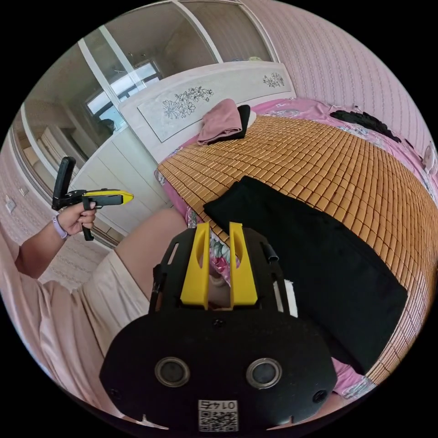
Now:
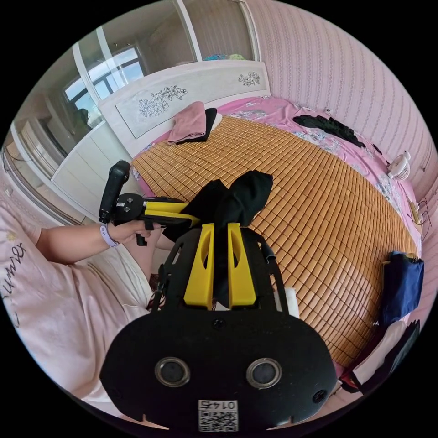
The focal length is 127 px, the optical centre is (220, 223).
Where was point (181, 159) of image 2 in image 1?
[216, 158]
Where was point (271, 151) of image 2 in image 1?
[326, 144]
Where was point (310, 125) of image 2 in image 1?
[349, 120]
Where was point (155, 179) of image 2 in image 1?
[183, 181]
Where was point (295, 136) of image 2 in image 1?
[341, 130]
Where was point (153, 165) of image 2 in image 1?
[181, 167]
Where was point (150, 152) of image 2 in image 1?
[178, 155]
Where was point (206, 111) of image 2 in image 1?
[238, 108]
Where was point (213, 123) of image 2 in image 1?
[248, 120]
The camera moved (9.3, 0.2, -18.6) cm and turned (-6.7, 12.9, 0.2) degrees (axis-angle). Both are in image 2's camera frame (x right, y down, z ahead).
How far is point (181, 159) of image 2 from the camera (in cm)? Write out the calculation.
Same point in image 1: (216, 158)
Lens distortion: too large to triangulate
Depth ≈ 71.5 cm
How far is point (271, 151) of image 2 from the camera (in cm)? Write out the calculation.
Same point in image 1: (326, 144)
Lens distortion: too large to triangulate
Depth ≈ 63.4 cm
